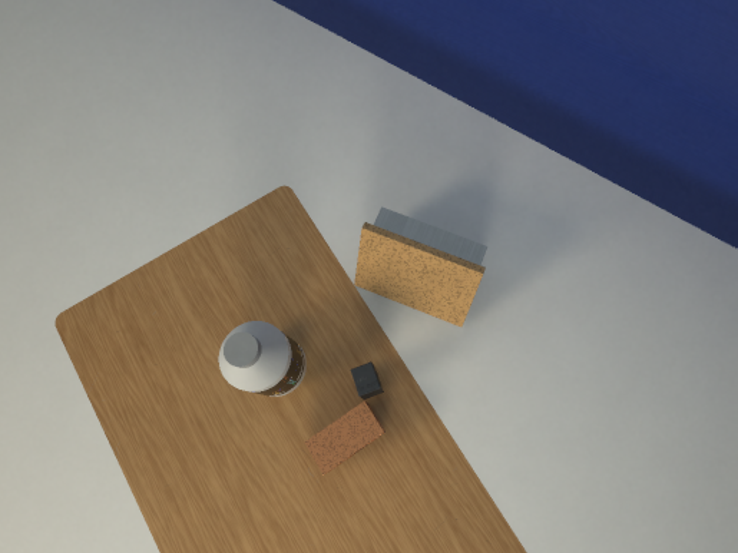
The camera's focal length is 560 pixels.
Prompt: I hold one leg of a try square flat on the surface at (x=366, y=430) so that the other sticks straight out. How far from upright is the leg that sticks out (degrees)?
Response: 1

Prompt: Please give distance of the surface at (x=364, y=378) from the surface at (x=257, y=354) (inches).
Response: 4.5

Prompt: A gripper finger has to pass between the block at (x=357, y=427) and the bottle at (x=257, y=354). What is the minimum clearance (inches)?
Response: 2.2

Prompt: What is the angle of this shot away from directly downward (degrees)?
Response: 16

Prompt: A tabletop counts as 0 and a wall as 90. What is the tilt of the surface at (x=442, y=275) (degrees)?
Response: 65

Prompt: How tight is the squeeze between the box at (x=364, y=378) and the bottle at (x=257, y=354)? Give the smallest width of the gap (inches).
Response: 2.2

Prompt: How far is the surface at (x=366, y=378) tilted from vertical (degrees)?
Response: 89

